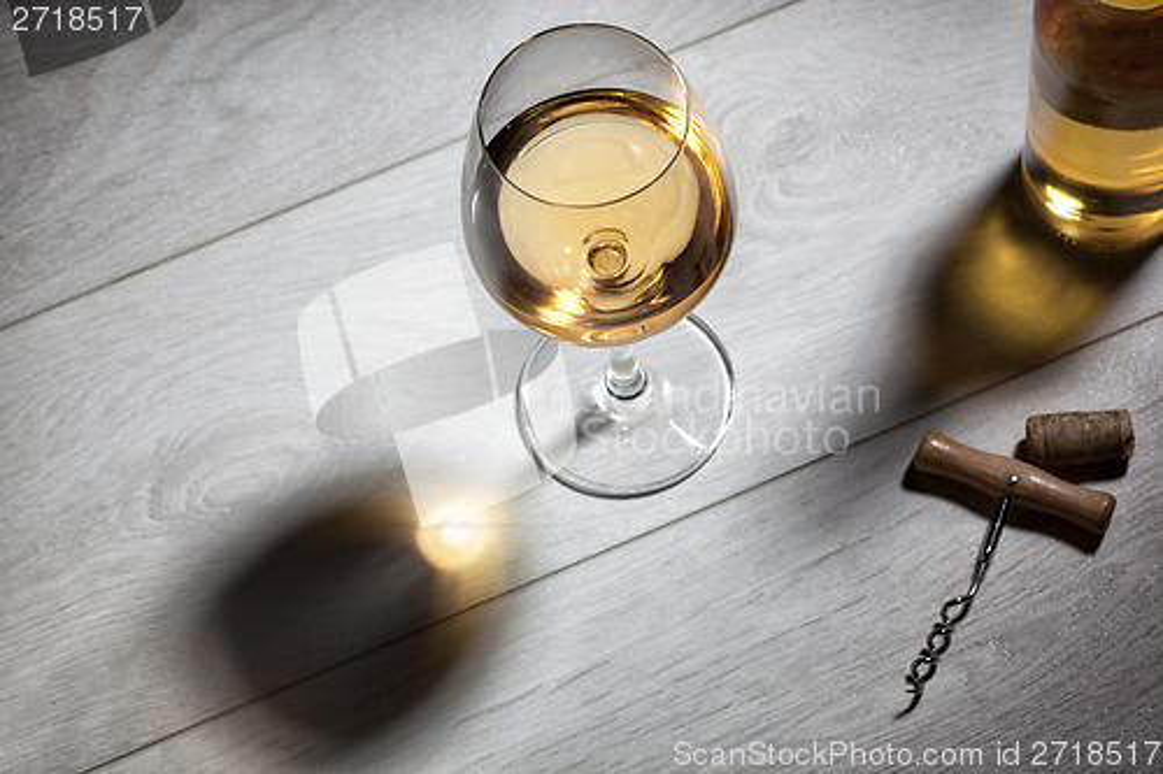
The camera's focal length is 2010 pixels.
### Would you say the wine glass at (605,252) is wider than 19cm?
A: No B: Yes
A

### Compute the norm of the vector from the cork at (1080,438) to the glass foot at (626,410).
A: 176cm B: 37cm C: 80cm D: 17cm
D

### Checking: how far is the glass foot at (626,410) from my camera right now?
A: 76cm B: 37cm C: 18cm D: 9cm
A

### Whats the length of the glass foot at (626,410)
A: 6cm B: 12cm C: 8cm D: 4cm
C

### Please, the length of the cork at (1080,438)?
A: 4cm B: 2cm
A

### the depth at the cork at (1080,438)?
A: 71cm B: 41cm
A

